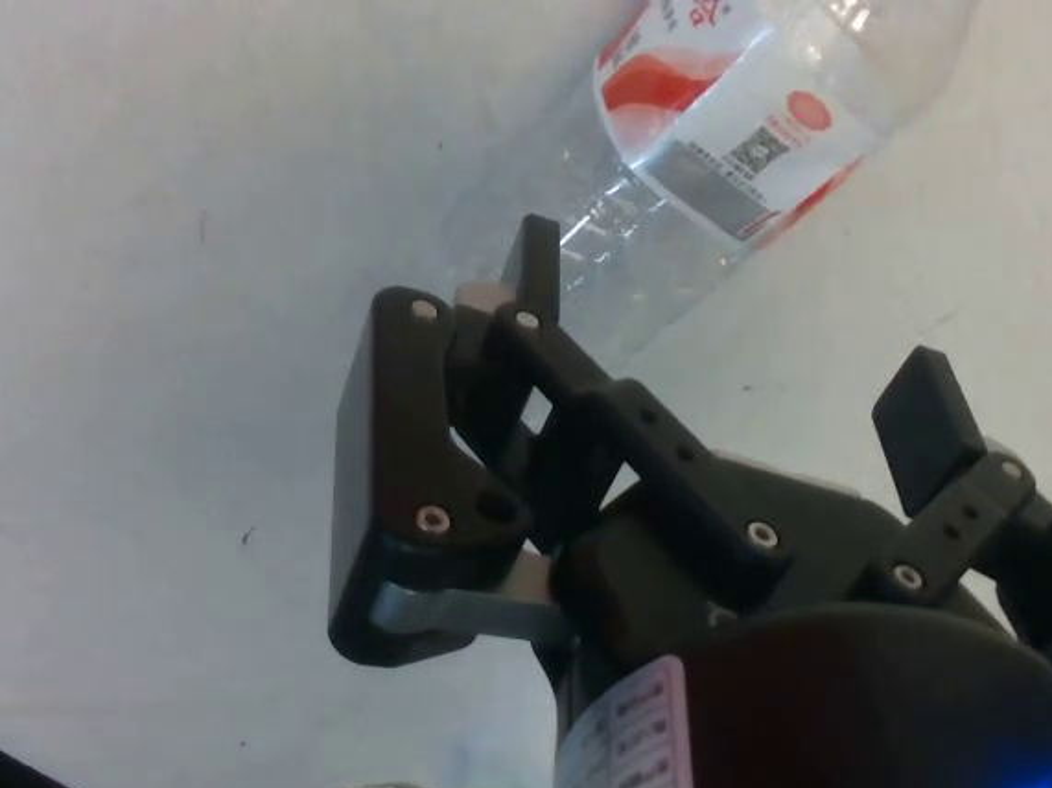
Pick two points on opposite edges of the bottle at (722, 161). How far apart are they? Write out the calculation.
True size ~ 6.7 cm
Edge pixels: (614, 40), (784, 229)
Size in pixels = sqrt((784 - 614)**2 + (229 - 40)**2) = 254 px
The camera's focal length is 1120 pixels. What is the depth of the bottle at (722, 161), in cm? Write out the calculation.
Depth = focal length * true size / size in pixels = 1120 * 6.7 / 254 = 29.5 cm
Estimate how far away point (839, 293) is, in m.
0.406
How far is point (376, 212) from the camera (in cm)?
36.0
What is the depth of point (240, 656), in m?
0.571
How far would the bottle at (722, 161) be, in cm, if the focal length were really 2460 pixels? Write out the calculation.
Depth = focal length * true size / size in pixels = 2460 * 6.7 / 254 = 64.9 cm
